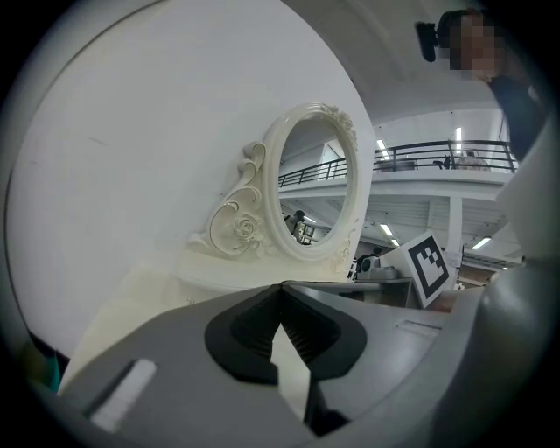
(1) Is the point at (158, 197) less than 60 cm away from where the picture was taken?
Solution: Yes
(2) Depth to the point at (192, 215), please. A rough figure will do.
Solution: It's about 0.30 m away.
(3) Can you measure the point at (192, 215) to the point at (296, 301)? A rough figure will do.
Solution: Looks like 0.32 m.
